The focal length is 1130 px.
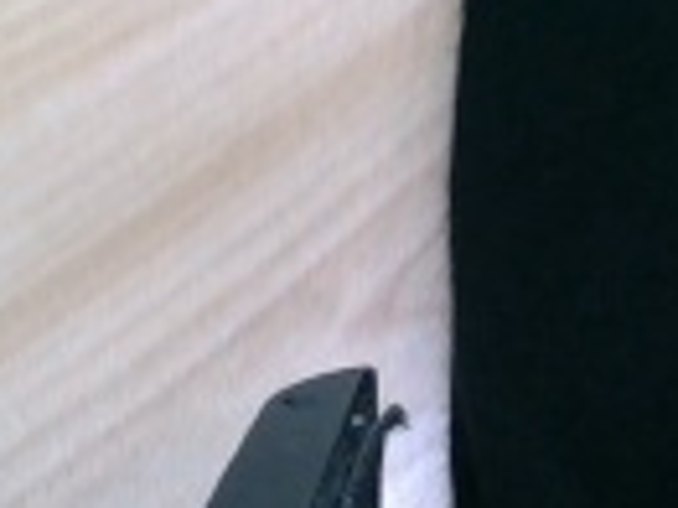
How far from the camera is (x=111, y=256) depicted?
14.7cm

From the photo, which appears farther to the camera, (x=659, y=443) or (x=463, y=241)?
(x=463, y=241)

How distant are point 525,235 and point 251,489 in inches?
2.36

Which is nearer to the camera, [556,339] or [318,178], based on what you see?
[556,339]

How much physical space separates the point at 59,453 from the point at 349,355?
36 mm

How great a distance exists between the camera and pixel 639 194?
131mm

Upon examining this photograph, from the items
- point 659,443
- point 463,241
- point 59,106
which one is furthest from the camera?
point 59,106

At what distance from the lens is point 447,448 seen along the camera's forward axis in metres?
0.117

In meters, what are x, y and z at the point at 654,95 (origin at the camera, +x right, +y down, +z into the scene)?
(0.040, -0.020, 0.141)

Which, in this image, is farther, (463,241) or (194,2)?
(194,2)

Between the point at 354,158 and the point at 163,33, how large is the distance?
1.34 inches

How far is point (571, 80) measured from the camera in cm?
14.4

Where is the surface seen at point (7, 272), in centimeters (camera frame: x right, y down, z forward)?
(-4.1, 0.3, 14.7)

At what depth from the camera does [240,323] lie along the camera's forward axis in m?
0.140

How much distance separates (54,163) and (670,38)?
8.2 cm

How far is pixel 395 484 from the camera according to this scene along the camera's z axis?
120mm

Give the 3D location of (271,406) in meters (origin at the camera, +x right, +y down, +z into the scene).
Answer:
(-0.005, 0.013, 0.093)

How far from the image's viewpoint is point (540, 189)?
0.133 metres

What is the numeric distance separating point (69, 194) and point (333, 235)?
35 millimetres

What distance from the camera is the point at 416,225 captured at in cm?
14.4

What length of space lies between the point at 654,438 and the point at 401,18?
0.248 ft

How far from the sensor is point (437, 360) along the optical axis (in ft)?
0.425

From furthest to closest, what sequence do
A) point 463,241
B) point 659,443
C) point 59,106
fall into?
point 59,106, point 463,241, point 659,443
